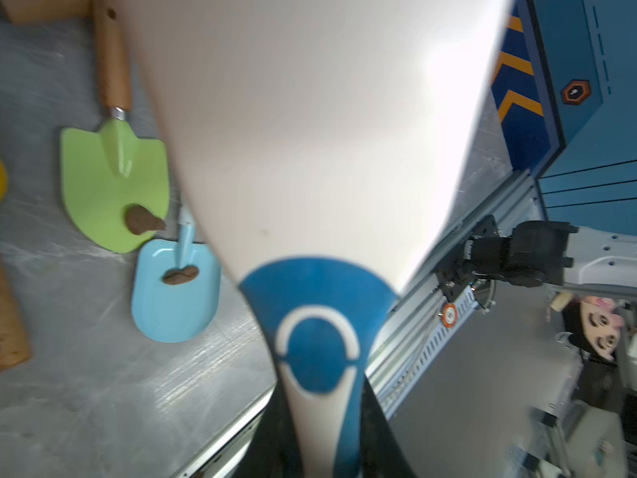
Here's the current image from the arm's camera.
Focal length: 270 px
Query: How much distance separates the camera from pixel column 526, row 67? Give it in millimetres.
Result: 555 mm
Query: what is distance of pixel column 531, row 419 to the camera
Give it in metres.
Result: 0.621 m
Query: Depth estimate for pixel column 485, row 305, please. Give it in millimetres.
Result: 517 mm
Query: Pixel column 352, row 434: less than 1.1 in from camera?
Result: no
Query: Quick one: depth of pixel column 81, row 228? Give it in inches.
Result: 8.7 in
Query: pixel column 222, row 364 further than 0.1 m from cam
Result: yes
